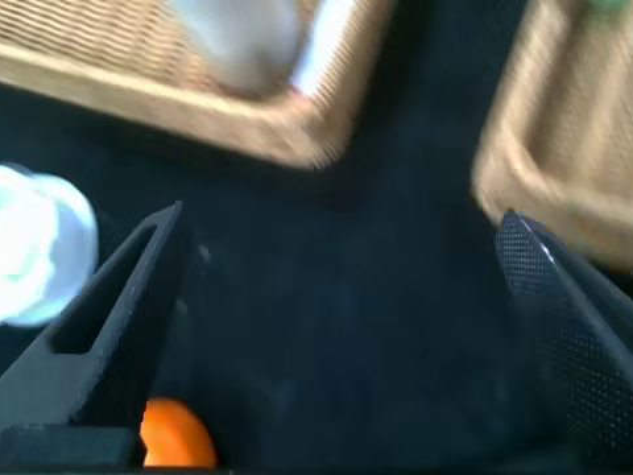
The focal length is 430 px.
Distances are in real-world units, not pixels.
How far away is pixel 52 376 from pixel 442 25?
11.00 inches

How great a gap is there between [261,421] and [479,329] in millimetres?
136

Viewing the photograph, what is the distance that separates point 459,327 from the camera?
23.9 cm

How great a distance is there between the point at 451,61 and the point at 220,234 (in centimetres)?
17.9

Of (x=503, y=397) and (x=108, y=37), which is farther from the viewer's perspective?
(x=108, y=37)

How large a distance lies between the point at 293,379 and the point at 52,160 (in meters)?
0.23

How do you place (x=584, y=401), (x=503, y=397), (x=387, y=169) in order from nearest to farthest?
(x=584, y=401), (x=503, y=397), (x=387, y=169)

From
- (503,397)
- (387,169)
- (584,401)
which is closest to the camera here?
(584,401)

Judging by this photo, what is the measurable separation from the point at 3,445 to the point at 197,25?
193mm

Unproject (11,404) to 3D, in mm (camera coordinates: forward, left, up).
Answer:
(72, 52, -29)

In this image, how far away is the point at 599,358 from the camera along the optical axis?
8.2cm

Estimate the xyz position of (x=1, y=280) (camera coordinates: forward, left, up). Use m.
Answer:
(0.263, 0.197, -0.027)

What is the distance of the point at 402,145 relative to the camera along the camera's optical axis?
26.1cm

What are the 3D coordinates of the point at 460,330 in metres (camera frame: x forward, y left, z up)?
(0.239, -0.081, -0.052)

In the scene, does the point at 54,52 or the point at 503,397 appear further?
the point at 54,52

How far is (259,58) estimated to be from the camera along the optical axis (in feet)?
0.77

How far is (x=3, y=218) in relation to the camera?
27.4 centimetres

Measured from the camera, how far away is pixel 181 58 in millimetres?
287

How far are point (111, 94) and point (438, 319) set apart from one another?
23.1 centimetres

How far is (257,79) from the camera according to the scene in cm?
25.2

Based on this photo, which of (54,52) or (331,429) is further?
(54,52)

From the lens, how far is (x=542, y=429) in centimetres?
22.4

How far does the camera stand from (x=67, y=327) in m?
0.09
